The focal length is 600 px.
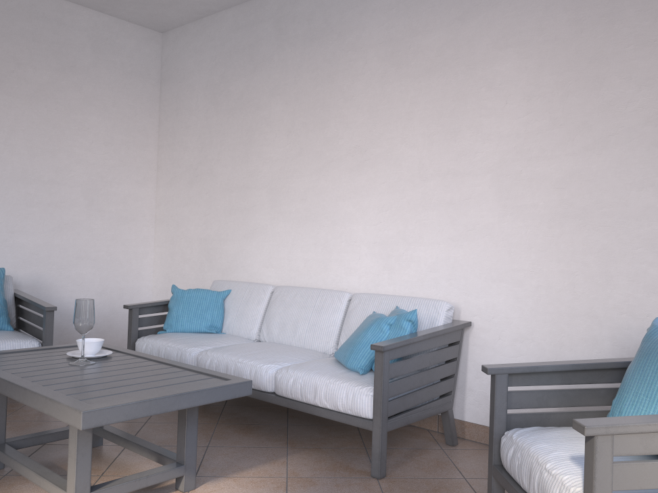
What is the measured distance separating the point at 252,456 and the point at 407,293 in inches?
50.6

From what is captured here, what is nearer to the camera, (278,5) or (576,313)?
(576,313)

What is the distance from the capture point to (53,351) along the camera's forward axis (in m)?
2.93

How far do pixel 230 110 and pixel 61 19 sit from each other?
150 cm

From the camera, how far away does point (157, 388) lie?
2.25 meters

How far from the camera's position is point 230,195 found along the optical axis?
15.3 feet

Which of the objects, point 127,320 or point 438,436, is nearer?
point 438,436

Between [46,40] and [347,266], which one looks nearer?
[347,266]

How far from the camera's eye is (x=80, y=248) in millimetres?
4842

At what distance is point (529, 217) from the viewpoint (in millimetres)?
3078

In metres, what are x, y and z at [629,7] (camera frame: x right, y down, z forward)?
(1.40, -1.12, 2.79)

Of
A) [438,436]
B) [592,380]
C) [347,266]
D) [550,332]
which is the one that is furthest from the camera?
[347,266]

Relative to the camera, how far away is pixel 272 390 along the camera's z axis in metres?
3.17

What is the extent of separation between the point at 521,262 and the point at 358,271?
3.55 feet

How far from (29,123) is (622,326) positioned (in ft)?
13.8

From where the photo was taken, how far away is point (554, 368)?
7.25 feet

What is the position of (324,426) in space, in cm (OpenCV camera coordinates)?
(-3, 103, 344)

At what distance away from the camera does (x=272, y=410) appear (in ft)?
12.3

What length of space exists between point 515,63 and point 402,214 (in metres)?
1.05

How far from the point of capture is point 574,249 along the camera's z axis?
293cm

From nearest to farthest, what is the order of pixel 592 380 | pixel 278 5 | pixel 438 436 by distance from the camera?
pixel 592 380, pixel 438 436, pixel 278 5

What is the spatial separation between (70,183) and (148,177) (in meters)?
0.70

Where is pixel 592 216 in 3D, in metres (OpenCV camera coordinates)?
(1.27, -0.14, 2.87)
